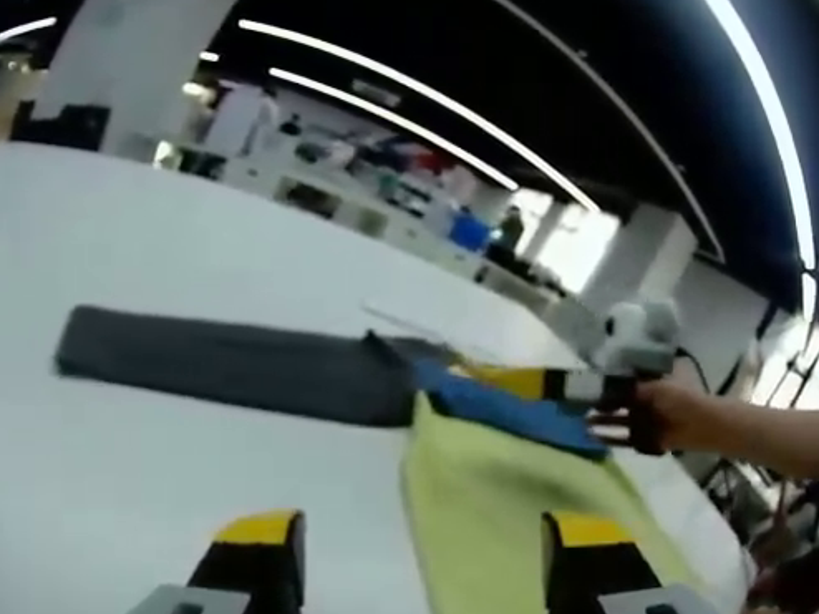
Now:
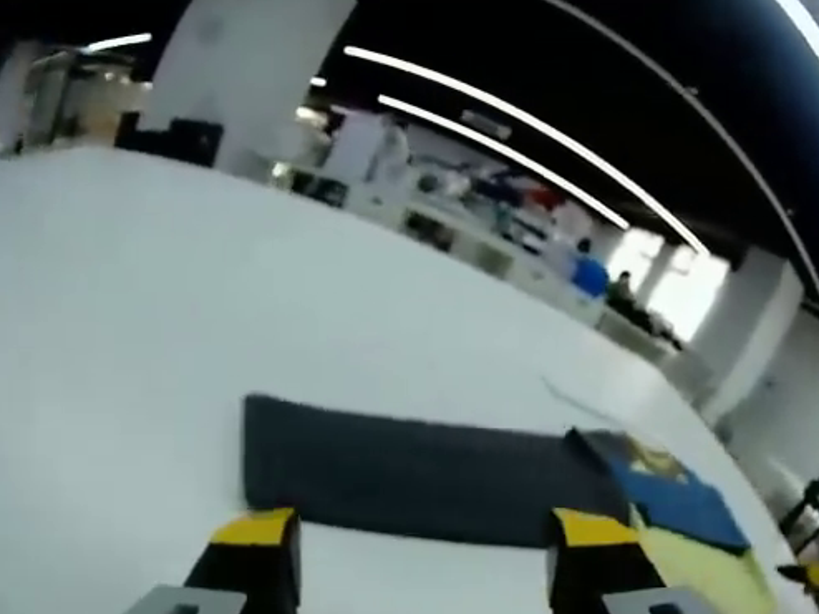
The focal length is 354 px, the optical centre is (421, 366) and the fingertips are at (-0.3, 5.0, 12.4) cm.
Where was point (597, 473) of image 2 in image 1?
[388, 366]
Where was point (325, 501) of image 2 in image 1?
[120, 370]
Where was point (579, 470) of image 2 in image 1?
[372, 363]
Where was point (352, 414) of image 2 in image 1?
[169, 318]
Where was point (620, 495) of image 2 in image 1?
[410, 383]
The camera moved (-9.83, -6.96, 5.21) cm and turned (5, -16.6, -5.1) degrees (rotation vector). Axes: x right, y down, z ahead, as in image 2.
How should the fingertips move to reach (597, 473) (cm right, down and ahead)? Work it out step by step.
In image 1: (388, 366)
Lens distortion: too large to triangulate
Depth by eye: about 31.5 cm
Right of the camera: about 17.9 cm
Down from the camera: about 10.9 cm
Offset = (right, down, depth) - fingertips = (17.9, 10.9, 31.5) - (-0.3, 5.0, 12.4) = (18.2, 5.9, 19.1) cm
If I closed now, would that point be between the fingertips? no
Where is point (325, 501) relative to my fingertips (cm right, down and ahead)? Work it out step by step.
In image 1: (120, 370)
Lens distortion: too large to triangulate
Depth by eye: about 17.8 cm
Right of the camera: about -5.2 cm
Down from the camera: about 7.4 cm
Offset = (right, down, depth) - fingertips = (-5.2, 7.4, 17.8) - (-0.3, 5.0, 12.4) = (-4.9, 2.4, 5.4) cm
If I closed now, would that point be between the fingertips? no
